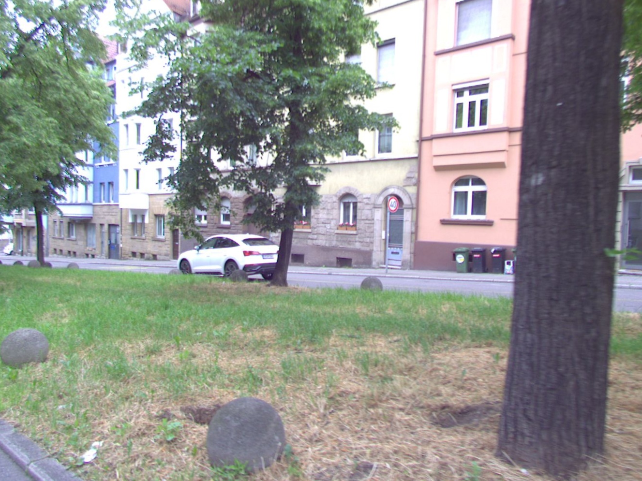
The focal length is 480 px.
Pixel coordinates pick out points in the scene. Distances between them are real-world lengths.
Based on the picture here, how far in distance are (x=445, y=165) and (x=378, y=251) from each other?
4.69m

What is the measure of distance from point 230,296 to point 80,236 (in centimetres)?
3916

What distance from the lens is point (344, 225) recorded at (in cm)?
2261

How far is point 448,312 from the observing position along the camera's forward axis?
21.1ft

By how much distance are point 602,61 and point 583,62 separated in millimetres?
78

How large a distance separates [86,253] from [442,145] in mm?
34268

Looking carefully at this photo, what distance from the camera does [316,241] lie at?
23725 mm

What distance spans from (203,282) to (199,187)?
8.31 feet

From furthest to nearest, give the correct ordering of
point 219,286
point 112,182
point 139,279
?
point 112,182, point 139,279, point 219,286

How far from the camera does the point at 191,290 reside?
9.85m

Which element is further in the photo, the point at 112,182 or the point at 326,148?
the point at 112,182

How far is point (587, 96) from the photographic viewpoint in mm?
2286

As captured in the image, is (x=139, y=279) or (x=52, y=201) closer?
(x=139, y=279)

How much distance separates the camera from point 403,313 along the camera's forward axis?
6.63 metres

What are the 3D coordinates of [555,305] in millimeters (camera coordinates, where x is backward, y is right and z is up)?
(-7449, 3596, -970)

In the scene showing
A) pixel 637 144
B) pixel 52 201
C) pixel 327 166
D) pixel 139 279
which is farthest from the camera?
pixel 52 201

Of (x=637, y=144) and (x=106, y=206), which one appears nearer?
(x=637, y=144)

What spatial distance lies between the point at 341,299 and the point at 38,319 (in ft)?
15.5

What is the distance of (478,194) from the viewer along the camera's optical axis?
19.0 metres

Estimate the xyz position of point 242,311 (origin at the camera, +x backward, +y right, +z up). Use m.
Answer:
(-7.09, -1.17, -1.01)

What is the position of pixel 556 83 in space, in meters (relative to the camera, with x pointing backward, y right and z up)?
(-2.35, 1.14, 0.74)

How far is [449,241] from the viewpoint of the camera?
1898 centimetres

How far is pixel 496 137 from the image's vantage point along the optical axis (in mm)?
17502
